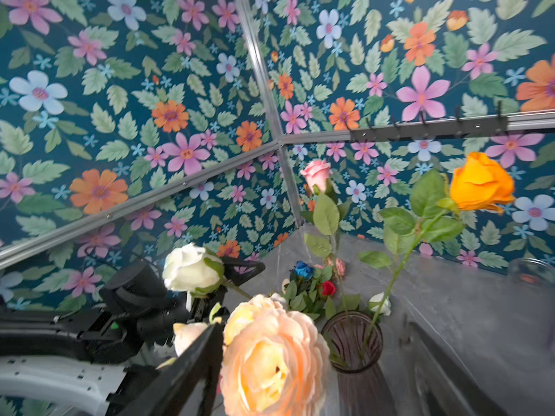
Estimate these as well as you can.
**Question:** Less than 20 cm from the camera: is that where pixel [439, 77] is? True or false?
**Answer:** false

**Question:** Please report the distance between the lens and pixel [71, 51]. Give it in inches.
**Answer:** That's 26 in.

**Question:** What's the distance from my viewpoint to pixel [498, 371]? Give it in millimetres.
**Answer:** About 403 mm from the camera.

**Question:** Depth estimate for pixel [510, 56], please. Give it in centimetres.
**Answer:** About 40 cm.

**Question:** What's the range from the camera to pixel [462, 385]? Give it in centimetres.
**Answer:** I'd say 6 cm.

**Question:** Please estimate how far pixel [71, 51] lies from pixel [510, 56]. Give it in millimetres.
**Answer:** I'd say 1008 mm.

